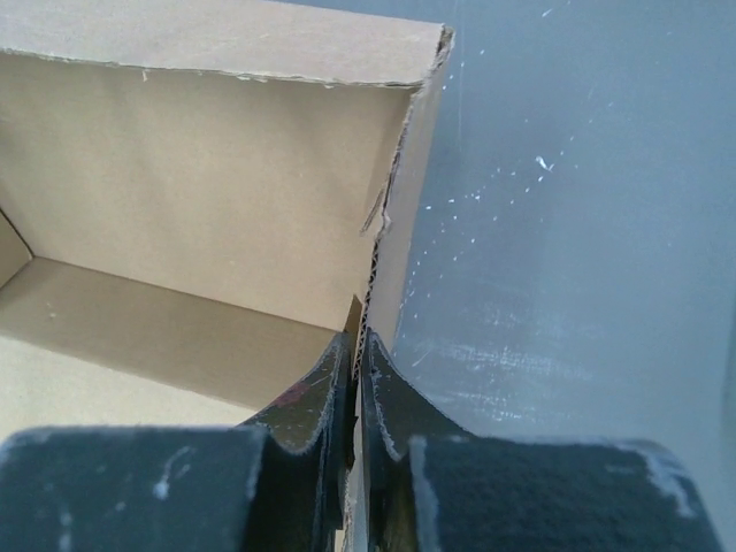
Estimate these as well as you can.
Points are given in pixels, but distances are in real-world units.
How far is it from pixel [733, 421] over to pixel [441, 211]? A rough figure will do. 9 inches
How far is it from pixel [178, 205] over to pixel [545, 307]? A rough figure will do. 9 inches
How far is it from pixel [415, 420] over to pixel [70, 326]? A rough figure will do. 11 inches
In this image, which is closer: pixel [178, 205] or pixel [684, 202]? Pixel [178, 205]
